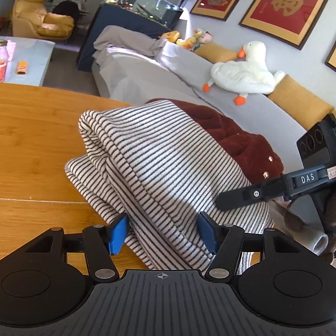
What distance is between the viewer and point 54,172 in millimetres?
178

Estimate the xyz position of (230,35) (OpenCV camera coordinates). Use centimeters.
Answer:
(59.1, -123.7, 144.1)

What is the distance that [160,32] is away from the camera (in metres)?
1.973

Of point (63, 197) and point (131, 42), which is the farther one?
point (131, 42)

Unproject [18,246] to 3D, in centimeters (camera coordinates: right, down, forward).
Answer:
(-11.4, 6.0, 10.7)

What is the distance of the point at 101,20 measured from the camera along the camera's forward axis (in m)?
1.586

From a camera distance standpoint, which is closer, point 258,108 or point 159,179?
point 159,179

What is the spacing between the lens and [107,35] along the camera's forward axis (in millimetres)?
1600

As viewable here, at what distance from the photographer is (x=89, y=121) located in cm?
13.5

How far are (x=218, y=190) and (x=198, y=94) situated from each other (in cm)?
133.5

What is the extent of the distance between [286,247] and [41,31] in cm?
225.8

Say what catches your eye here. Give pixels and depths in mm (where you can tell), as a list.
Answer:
- low white table (31, 62): 621 mm
- wooden table (11, 144): 168 mm
- fuzzy brown glove (334, 214)
- grey sofa (150, 75): 1130 mm
- striped garment (161, 165): 146 mm
- white plush goose (243, 72): 1092 mm

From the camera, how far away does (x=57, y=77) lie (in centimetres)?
152.0

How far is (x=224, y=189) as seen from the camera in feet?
0.588

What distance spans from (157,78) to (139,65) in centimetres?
21.9

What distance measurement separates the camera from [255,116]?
3.443 ft

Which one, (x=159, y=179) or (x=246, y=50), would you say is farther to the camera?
(x=246, y=50)

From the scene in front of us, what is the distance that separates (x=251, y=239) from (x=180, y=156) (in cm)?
9.6
